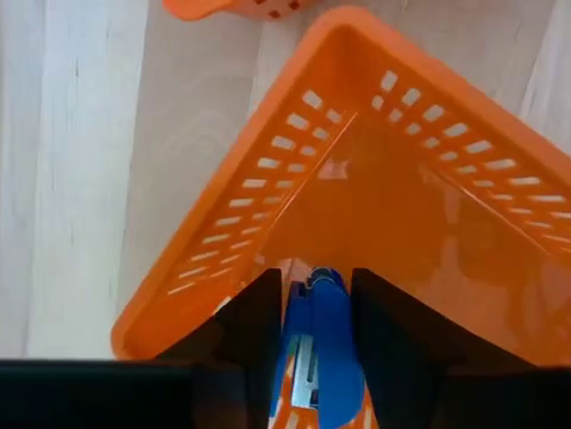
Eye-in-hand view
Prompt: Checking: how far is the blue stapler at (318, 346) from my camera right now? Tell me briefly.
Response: Maybe 9.4 centimetres.

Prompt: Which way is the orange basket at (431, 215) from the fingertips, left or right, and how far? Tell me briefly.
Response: For the orange basket at (431, 215): 4.5 centimetres to the right.

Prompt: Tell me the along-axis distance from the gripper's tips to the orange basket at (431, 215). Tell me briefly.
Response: 3.7 centimetres.

